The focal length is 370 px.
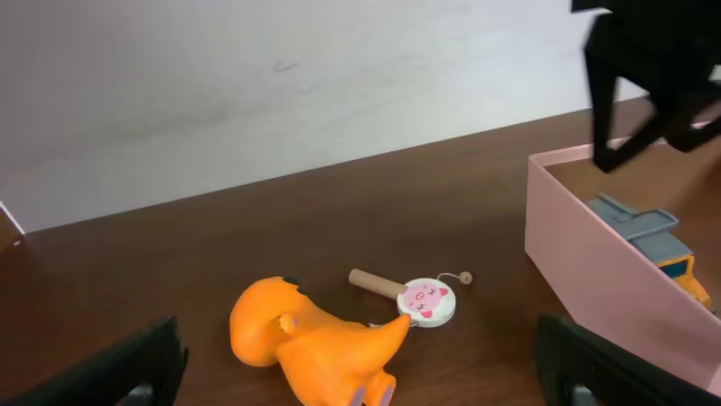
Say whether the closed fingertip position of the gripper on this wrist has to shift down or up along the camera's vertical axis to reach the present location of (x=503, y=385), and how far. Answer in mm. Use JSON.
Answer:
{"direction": "down", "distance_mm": 91}

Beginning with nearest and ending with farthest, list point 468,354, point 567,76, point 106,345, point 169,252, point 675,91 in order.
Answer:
point 675,91, point 468,354, point 106,345, point 169,252, point 567,76

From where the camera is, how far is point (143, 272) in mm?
454

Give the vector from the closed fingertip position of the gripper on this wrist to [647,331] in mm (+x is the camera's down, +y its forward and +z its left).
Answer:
(36, 104, -158)

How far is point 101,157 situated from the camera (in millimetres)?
581

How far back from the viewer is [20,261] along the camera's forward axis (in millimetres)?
543

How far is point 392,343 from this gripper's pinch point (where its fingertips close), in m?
0.149

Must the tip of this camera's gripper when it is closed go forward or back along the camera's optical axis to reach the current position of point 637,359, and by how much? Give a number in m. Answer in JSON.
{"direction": "back", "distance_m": 0.027}

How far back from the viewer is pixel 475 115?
2.013ft

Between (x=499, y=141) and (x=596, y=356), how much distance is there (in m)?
0.561

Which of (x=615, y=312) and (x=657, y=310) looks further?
(x=615, y=312)

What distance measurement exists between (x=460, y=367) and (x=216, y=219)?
1.330ft

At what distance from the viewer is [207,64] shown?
1.760ft

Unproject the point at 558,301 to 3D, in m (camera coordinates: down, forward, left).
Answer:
(0.081, 0.302, -0.163)

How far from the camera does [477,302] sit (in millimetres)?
316

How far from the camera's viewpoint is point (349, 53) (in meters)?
0.549

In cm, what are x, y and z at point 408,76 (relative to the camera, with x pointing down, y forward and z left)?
(-20.1, 57.3, -7.3)

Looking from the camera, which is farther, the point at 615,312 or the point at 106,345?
the point at 106,345

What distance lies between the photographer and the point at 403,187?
0.514 m

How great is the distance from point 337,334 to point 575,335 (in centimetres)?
18.4

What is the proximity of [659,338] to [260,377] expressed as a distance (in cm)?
26.7

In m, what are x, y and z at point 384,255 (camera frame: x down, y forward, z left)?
(0.055, 0.396, -0.025)

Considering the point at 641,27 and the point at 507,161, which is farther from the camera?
the point at 507,161

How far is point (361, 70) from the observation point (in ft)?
1.844

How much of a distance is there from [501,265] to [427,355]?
0.402 ft

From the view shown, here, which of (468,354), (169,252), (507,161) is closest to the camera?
(468,354)

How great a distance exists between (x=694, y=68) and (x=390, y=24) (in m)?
0.441
